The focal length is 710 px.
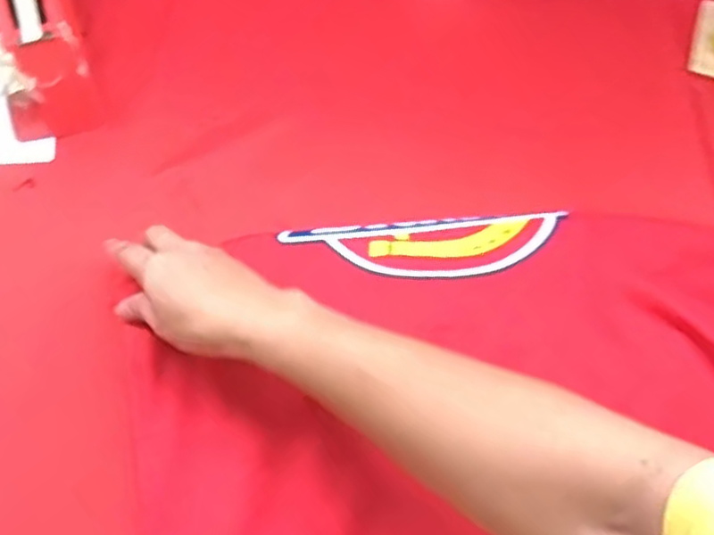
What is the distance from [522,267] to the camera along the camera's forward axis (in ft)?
1.743

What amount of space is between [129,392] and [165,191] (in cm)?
18.4

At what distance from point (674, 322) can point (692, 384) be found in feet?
0.138

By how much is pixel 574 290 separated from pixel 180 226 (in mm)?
297

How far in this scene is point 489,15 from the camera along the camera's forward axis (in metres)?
0.758

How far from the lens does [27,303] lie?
50.2 centimetres

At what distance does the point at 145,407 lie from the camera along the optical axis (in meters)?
0.462

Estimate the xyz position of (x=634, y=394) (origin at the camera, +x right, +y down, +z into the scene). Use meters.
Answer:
(0.180, 0.087, 0.503)

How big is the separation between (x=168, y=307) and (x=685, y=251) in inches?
14.68

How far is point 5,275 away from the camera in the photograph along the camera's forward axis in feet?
1.683

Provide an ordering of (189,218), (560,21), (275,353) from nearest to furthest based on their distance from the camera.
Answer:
(275,353) < (189,218) < (560,21)

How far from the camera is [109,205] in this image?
55.9 cm

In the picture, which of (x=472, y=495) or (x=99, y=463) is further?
(x=99, y=463)

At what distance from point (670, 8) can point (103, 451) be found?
654 millimetres

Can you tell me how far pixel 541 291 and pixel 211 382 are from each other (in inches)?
9.30

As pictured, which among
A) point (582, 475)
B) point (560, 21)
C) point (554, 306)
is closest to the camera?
point (582, 475)

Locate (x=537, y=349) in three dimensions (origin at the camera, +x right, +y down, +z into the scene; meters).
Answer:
(0.120, 0.059, 0.512)

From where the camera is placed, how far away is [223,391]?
463 mm

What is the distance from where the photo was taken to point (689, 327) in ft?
1.664

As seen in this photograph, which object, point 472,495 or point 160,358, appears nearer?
point 472,495

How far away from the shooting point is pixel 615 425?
1.079 feet

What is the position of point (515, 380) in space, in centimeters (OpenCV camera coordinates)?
(7.4, 5.6, 35.8)

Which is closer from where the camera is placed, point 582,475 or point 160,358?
point 582,475
